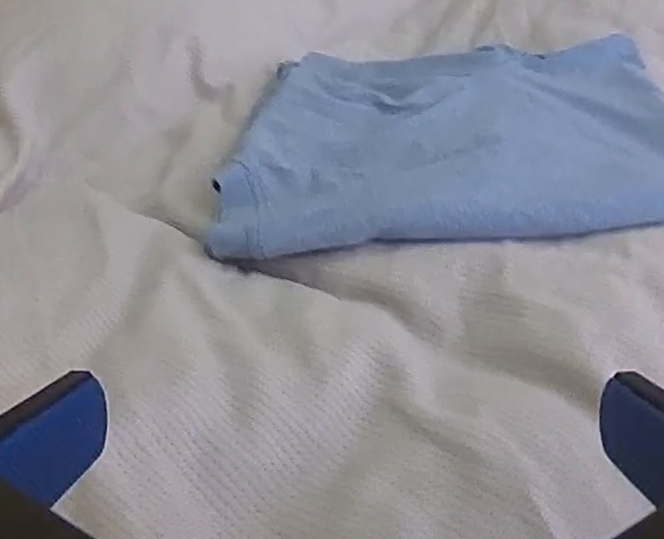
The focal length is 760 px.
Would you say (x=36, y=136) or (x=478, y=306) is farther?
(x=36, y=136)

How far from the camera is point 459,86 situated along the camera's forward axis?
468 millimetres

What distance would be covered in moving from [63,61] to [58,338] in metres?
0.290

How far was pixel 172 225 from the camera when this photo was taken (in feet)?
1.234

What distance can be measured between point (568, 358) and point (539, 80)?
26.2cm

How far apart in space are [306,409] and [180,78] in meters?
0.321

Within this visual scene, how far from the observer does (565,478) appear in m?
0.229

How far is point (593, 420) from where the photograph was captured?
9.95 inches

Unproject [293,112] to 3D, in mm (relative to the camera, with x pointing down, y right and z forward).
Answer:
(-95, -23, 451)

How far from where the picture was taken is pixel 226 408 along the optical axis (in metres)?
0.254

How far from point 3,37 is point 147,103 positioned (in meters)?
0.167

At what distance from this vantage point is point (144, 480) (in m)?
0.221

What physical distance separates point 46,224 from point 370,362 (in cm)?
19.8

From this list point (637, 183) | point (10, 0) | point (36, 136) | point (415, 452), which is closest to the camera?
point (415, 452)

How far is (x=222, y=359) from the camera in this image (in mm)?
277

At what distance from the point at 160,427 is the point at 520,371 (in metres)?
0.133

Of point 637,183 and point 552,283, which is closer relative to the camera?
point 552,283

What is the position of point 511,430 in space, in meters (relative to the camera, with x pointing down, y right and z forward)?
(0.055, 0.060, 0.247)

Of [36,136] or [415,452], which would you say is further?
[36,136]

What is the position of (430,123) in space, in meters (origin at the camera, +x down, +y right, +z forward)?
(-0.085, 0.058, 0.432)

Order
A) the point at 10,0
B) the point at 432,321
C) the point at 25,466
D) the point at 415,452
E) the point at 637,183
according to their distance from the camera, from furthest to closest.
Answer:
the point at 10,0 > the point at 637,183 > the point at 432,321 > the point at 415,452 > the point at 25,466

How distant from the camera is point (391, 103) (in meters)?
0.462

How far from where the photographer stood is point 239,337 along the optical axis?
289 mm
